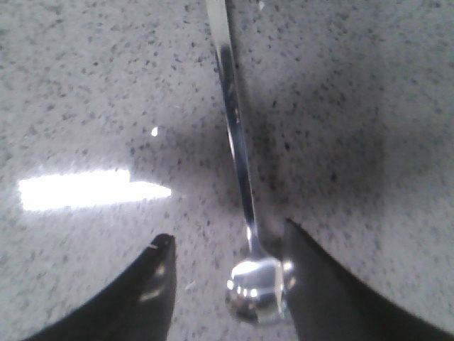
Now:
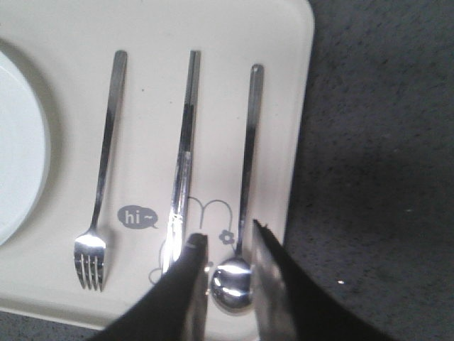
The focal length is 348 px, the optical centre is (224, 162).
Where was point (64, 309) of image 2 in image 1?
out of view
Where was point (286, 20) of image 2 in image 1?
out of view
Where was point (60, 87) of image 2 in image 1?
out of view
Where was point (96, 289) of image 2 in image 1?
out of view
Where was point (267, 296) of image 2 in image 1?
on the gripper
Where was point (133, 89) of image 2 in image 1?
out of view
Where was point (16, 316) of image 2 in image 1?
out of view
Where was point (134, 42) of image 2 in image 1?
out of view
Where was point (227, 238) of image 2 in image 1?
out of view
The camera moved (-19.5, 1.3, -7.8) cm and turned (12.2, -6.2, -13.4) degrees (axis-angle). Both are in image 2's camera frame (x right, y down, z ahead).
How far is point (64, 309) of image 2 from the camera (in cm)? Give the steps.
Match in image 1: out of view, so can't triangulate
Depth by eye ≈ 27.5 cm
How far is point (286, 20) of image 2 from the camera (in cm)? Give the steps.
Match in image 1: out of view, so can't triangulate
Depth by eye ≈ 25.5 cm
